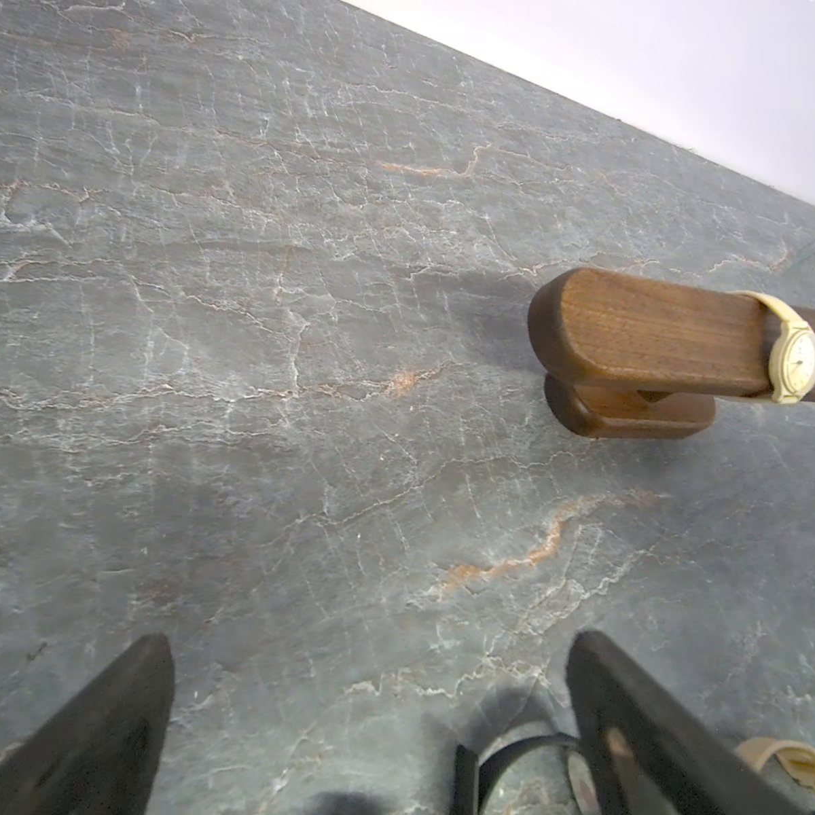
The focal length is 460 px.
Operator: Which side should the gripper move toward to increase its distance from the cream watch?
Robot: left
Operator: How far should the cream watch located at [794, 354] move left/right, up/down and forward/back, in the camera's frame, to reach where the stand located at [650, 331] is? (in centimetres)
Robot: 8.7 cm left / 0.8 cm up / 2.1 cm back
